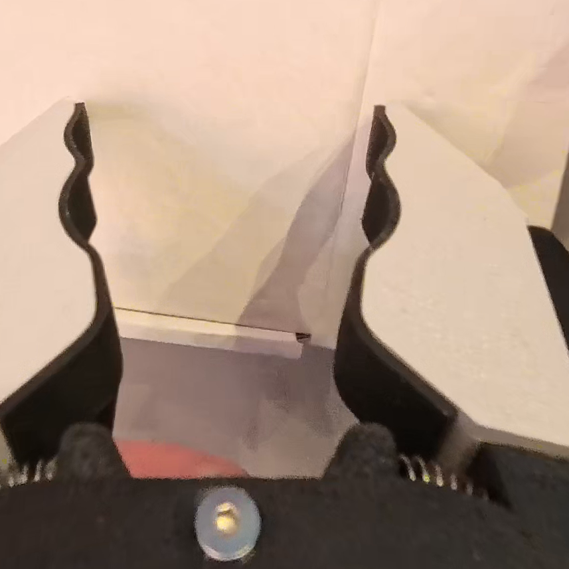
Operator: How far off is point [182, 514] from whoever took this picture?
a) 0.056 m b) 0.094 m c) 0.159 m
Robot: a)
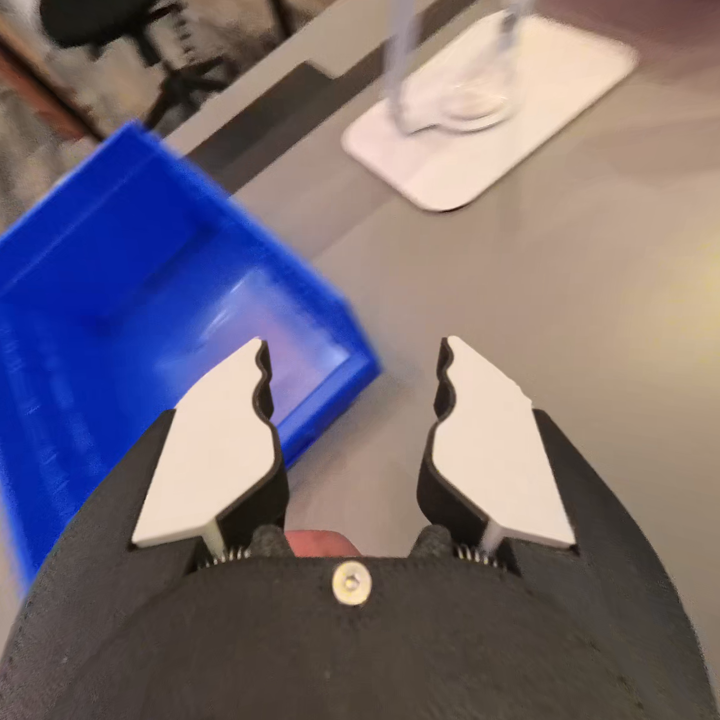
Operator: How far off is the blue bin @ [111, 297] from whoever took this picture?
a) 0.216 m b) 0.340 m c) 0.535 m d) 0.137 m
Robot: b)
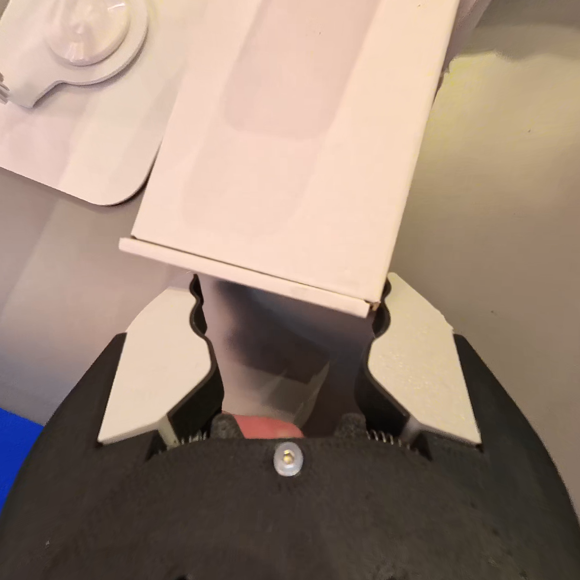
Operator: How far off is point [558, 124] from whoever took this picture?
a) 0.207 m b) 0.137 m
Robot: b)
